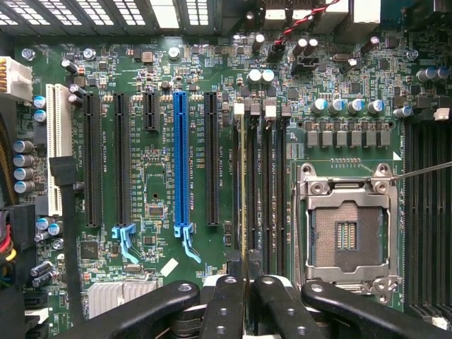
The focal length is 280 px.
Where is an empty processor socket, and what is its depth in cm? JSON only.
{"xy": [346, 233], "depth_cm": 19.9}
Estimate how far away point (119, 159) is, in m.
0.19
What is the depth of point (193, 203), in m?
0.20
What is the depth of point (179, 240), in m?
0.20
